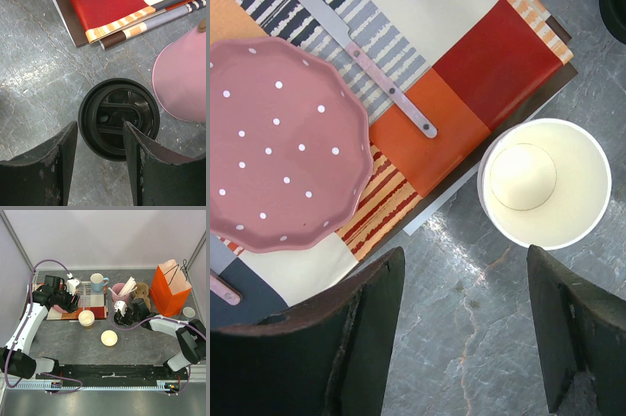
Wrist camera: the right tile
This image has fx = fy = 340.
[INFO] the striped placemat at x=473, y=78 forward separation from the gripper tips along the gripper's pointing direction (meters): 0.222
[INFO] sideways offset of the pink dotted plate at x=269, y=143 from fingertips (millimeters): left by 189
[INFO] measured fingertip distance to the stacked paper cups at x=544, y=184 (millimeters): 185
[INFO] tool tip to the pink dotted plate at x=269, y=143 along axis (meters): 0.174
